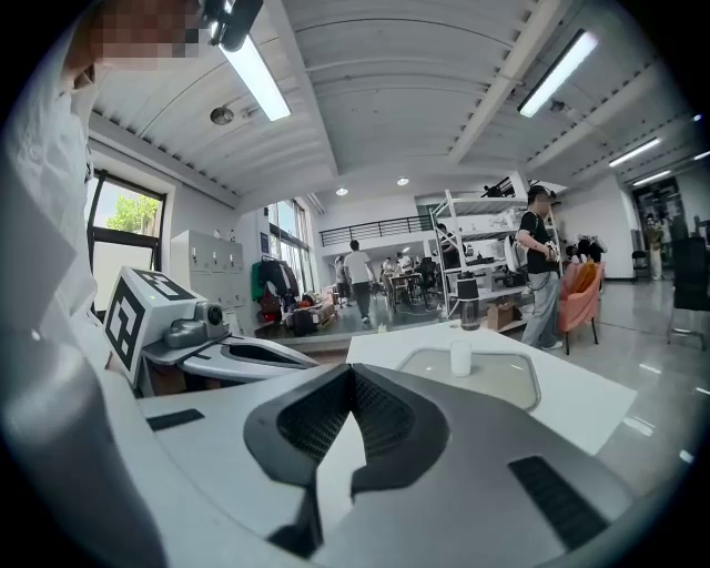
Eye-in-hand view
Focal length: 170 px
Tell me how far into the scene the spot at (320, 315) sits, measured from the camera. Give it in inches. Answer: 119.5 in
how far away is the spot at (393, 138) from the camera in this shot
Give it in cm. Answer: 188.6 cm
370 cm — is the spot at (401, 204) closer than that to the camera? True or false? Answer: false
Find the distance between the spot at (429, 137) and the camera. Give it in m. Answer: 1.845 m
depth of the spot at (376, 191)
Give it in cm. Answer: 478.2 cm
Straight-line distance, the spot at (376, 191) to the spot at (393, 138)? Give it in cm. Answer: 300.3 cm
